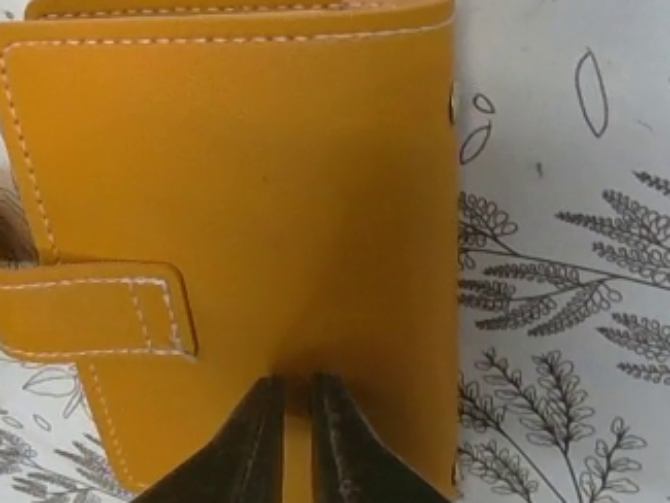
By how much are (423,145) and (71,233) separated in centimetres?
6.4

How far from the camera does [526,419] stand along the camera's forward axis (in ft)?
0.504

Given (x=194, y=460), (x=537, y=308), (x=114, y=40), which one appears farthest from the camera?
(x=537, y=308)

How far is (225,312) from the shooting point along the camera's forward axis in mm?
142

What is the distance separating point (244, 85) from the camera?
0.120m

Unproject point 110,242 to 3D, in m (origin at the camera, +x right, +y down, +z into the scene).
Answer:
(-0.039, -0.002, 0.140)

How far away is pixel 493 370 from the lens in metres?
0.151

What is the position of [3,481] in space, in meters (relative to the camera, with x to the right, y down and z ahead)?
(-0.093, 0.065, 0.220)

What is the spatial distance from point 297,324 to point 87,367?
4.9 centimetres

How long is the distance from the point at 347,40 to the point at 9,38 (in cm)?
5.4

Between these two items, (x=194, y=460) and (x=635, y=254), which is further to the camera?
(x=635, y=254)

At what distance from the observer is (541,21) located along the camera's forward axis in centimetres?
12.2

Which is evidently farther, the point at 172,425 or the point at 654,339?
the point at 172,425

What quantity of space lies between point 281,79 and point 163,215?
3.2 cm

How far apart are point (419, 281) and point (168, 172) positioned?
1.74 inches

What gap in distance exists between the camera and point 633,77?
0.121 meters

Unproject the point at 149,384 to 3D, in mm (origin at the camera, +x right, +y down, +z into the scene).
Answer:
(-37, 26, 157)

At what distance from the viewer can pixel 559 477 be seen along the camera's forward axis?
0.514ft

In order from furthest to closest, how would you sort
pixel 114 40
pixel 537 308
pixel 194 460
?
pixel 537 308 > pixel 114 40 > pixel 194 460

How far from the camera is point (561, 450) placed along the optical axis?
0.505 feet

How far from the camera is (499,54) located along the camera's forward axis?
12.6 centimetres

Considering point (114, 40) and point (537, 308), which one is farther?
point (537, 308)
